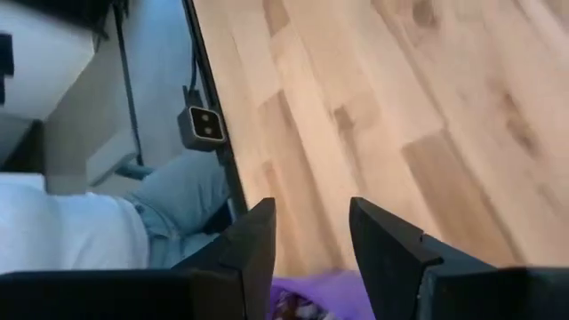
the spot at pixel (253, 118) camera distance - 35.2 centimetres
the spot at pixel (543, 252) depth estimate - 19.5 centimetres
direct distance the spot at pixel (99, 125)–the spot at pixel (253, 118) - 264.8 centimetres
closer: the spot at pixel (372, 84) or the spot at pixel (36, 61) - The spot at pixel (372, 84)
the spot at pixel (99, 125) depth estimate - 244.9 centimetres
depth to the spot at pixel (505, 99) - 21.5 centimetres
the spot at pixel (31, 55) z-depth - 241.8 centimetres
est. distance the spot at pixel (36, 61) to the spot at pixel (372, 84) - 327.8 centimetres
